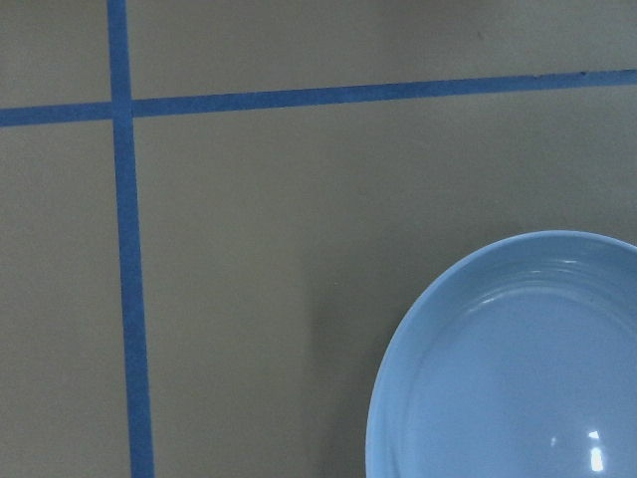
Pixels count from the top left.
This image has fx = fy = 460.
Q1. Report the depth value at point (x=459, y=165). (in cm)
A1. Looks like 25.4 centimeters.

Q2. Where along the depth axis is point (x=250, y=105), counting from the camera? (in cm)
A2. The camera is 24.8 centimeters from point (x=250, y=105).

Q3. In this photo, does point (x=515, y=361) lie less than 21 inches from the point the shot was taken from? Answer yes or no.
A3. yes

